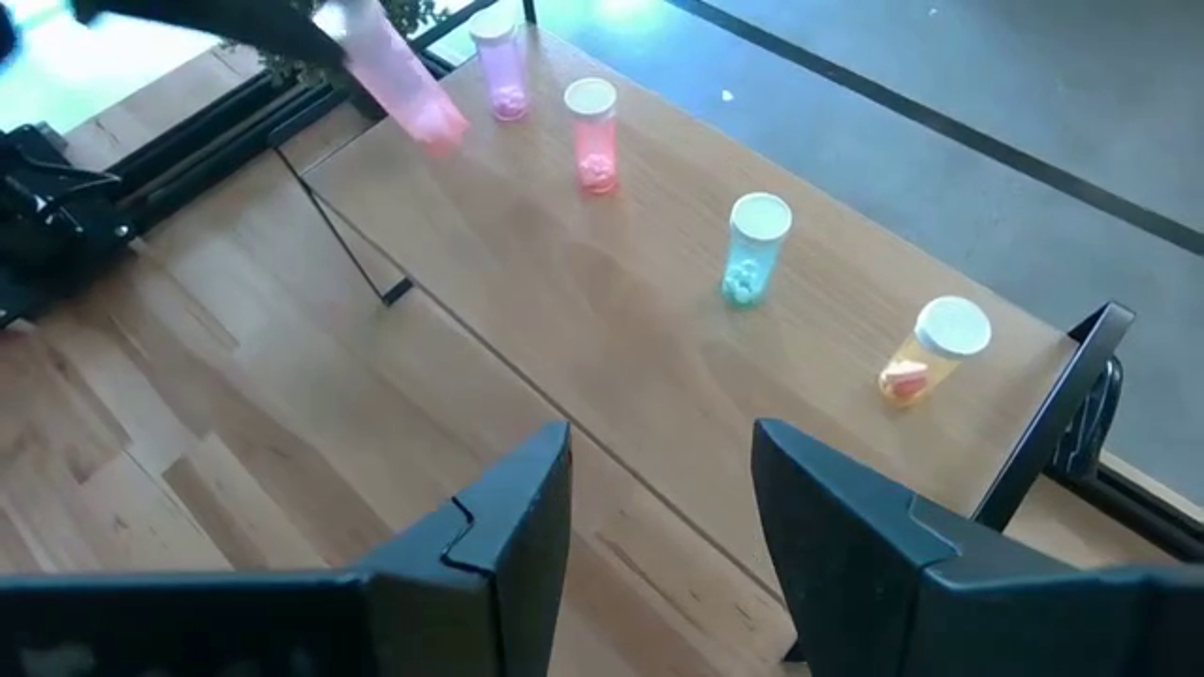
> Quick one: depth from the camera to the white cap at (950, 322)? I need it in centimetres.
24.1 cm
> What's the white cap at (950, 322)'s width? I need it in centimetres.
2.8 cm
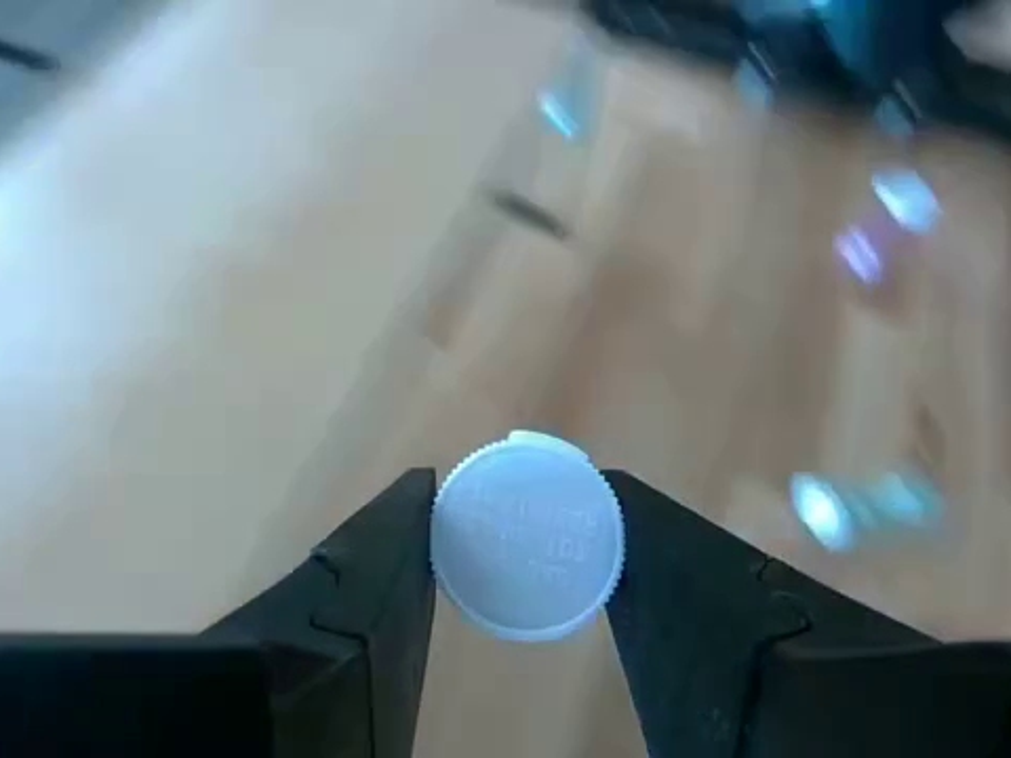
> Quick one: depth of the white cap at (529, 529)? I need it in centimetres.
8.9 cm
